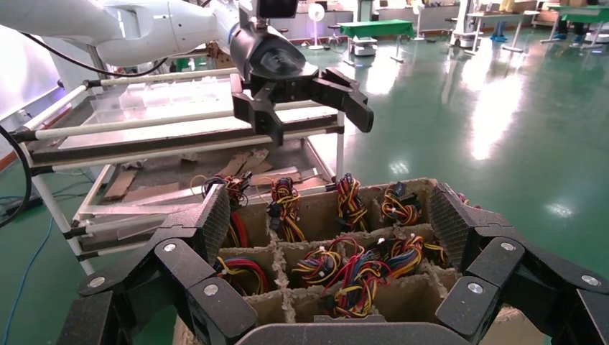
Q1. Could you estimate how far the spot at pixel column 169, row 150 is from the camera? Roughly is fine.
A1. By my estimate, the spot at pixel column 169, row 150 is 1.10 m from the camera.

Q2. Given 0.2 m, is the spot at pixel column 390, row 267 nearer the camera than that? Answer yes or no.
A2. no

Q3. The spot at pixel column 126, row 61 is how far from the camera? Roughly is fine.
A3. The depth of the spot at pixel column 126, row 61 is 0.50 m.

Q4. Estimate the distance that separates the spot at pixel column 114, row 110 and the spot at pixel column 176, row 33. Roughly is fine.
A4. The distance of the spot at pixel column 114, row 110 from the spot at pixel column 176, row 33 is about 0.97 m.

Q5. Which is closer: the spot at pixel column 320, row 263, the spot at pixel column 176, row 33?
A5. Comparing the spot at pixel column 320, row 263 and the spot at pixel column 176, row 33, the smaller distance from the camera belongs to the spot at pixel column 320, row 263.

Q6. Tell me the distance from the viewpoint to the spot at pixel column 258, row 57. Roughly is fine.
A6. The spot at pixel column 258, row 57 appears at a camera distance of 0.34 m.

